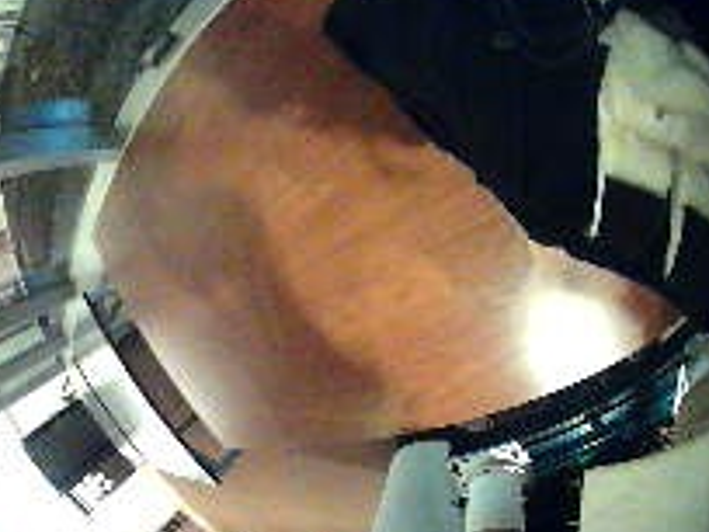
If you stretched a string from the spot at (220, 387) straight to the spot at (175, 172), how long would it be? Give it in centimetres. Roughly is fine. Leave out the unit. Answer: 37
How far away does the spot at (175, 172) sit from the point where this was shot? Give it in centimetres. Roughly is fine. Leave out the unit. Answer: 30
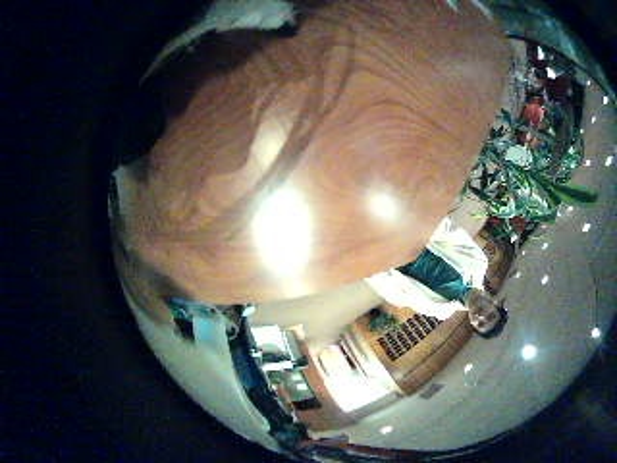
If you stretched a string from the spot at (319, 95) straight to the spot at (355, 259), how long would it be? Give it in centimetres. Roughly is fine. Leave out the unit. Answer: 19
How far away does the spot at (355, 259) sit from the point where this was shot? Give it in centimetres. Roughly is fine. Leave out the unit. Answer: 20
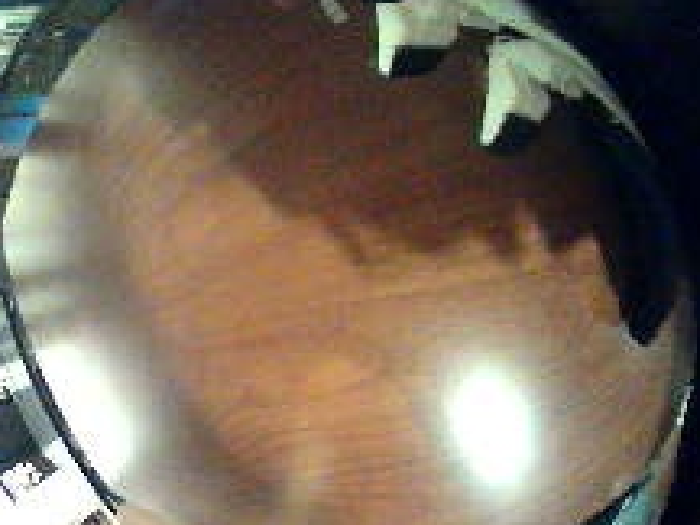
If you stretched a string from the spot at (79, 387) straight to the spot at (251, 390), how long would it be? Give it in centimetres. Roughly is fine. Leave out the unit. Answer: 27
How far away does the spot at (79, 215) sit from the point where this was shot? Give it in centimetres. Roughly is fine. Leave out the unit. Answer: 13
